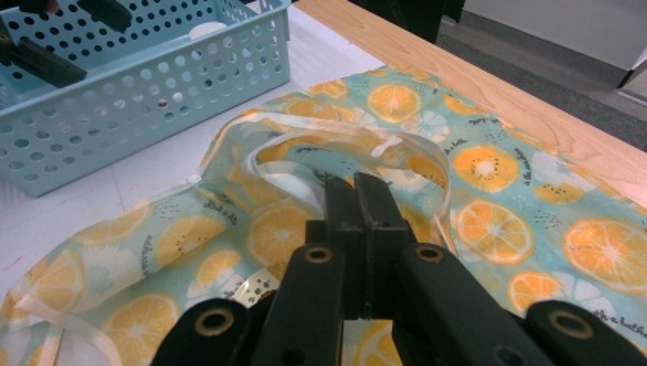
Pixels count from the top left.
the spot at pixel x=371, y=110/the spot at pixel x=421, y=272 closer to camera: The spot at pixel x=421, y=272.
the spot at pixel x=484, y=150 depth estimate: 11 in.
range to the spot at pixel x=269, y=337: 2 in.
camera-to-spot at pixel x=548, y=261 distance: 8 in.
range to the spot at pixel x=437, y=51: 17 in.
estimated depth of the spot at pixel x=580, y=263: 8 in.
